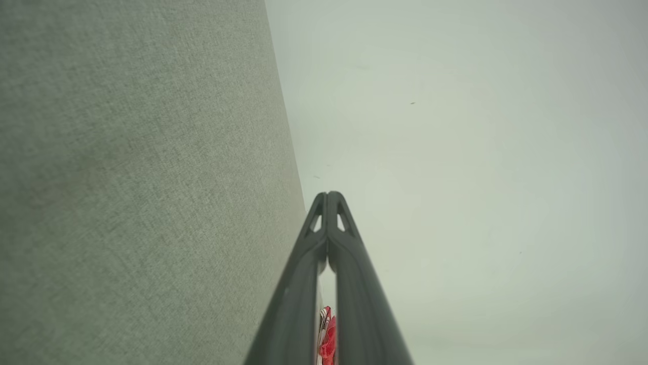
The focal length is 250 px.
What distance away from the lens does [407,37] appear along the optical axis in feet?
1.403

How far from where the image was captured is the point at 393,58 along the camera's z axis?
0.440 meters

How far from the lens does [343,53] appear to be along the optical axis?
44.7 centimetres

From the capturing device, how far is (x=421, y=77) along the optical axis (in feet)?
1.489

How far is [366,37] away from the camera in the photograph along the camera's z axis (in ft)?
1.422

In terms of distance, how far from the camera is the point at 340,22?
1.410ft

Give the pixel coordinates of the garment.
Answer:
[328, 335]

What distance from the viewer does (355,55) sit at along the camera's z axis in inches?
17.51

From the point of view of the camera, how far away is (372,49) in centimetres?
43.8
